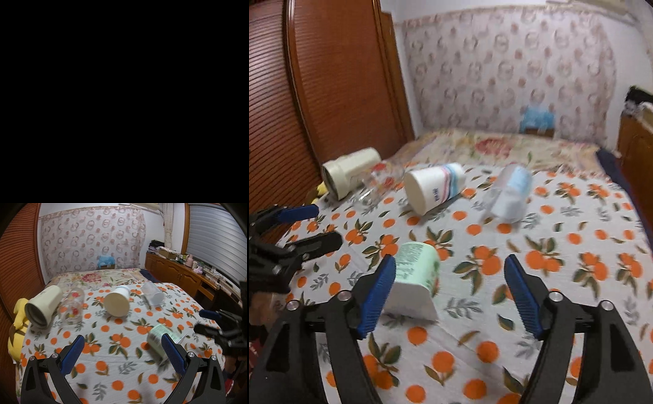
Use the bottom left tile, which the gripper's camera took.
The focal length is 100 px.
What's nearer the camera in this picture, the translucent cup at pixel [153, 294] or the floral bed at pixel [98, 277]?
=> The translucent cup.
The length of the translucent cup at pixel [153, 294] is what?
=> 9.1 cm.
